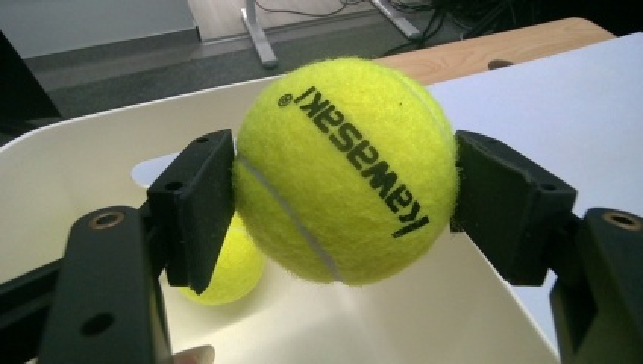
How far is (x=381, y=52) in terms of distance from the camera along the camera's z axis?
1680mm

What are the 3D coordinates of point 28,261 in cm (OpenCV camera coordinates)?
(-14.7, 4.0, 16.4)

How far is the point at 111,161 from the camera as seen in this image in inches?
7.21

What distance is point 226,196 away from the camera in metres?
0.101

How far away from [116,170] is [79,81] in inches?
63.51

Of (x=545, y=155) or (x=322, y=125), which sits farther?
(x=545, y=155)

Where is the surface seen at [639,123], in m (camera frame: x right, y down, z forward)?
(0.388, -0.071, 0.399)

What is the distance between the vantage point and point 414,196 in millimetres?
90

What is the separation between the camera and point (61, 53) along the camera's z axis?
1449 millimetres

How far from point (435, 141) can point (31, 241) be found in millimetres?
198

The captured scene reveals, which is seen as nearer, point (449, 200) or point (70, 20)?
point (449, 200)

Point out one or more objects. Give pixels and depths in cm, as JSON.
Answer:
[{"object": "yellow tennis ball", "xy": [348, 167], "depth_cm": 8.8}, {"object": "open white bin", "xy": [67, 166], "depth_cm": 17.2}]

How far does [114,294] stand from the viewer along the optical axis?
54 mm

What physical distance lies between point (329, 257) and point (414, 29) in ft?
6.394

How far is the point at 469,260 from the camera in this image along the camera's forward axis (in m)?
0.129

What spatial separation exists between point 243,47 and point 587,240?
1766mm

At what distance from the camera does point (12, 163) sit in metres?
0.152
